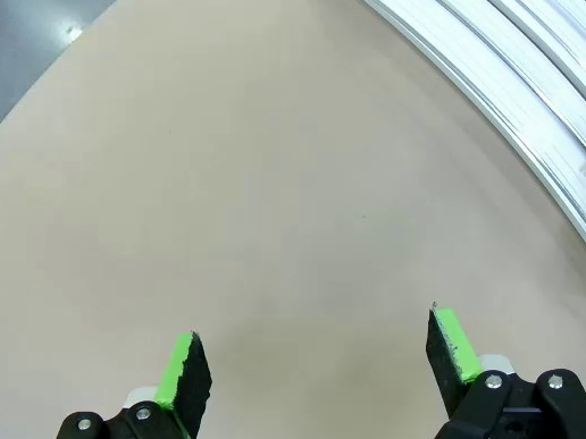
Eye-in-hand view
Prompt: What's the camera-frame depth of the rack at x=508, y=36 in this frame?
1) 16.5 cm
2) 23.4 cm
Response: 2

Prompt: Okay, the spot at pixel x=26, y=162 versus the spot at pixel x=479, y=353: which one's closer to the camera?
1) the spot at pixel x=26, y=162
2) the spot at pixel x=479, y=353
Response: 2

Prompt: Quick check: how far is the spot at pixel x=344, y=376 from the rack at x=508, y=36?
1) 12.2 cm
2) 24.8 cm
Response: 2

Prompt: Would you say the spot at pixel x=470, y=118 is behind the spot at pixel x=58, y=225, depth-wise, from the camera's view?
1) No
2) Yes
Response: 1

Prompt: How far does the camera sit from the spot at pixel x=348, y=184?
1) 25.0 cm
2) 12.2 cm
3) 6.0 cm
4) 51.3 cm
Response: 1

